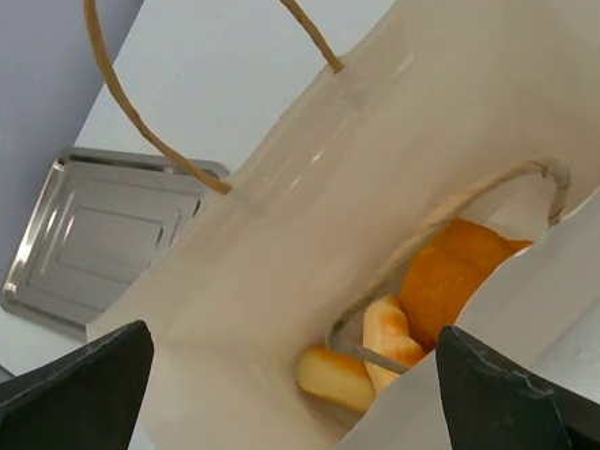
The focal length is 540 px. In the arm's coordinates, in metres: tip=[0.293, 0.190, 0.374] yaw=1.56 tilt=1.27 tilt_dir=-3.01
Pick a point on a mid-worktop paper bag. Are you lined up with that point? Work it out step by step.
Mid-worktop paper bag: at (588, 55)
Where the gripper would land if lowered vertically: (488, 428)
Offset right in the picture ≈ 0.100 m
Offset up in the picture ≈ 0.160 m
Picture right, in the arm's axes = (cos(yaw), sin(yaw)) = (cos(1.56), sin(1.56)) = (0.011, 1.000)
Picture up, in the arm's axes = (-sin(yaw), cos(yaw)) = (-1.000, 0.011)
Move = offset right * picture right + offset up * picture up = 0.100 * (0.011, 1.000) + 0.160 * (-1.000, 0.011) = (-0.159, 0.102) m
Target = tip + move = (0.293, 0.190) + (-0.159, 0.102) = (0.134, 0.292) m
Distance to move = sqrt((-0.159)^2 + 0.102^2) = 0.189 m
Lined up (within 0.02 m)? 0.189 >= 0.02, so no
